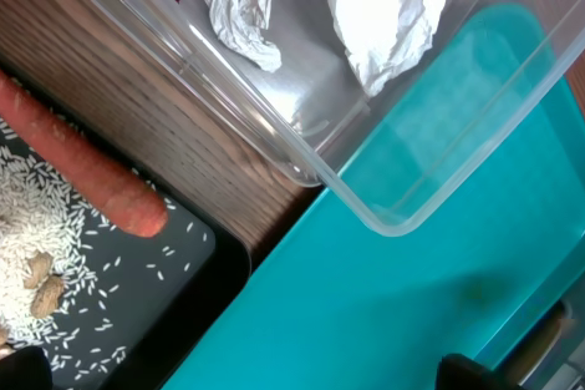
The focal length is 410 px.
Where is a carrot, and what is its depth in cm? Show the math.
Position in the image: (57, 143)
Endpoints: (41, 157), (67, 123)
Size in the image = √((67 - 41)² + (157 - 123)²) = 43 px
True size ≈ 2.2 cm
Depth = focal length · true size / size in the image = 410 · 2.2 / 43 = 21.0 cm
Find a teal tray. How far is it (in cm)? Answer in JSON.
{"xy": [405, 313], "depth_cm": 35.7}
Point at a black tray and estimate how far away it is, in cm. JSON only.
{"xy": [207, 251], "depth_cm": 27.1}
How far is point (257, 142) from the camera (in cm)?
25.8
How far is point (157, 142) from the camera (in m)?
0.239
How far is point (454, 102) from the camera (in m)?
0.294
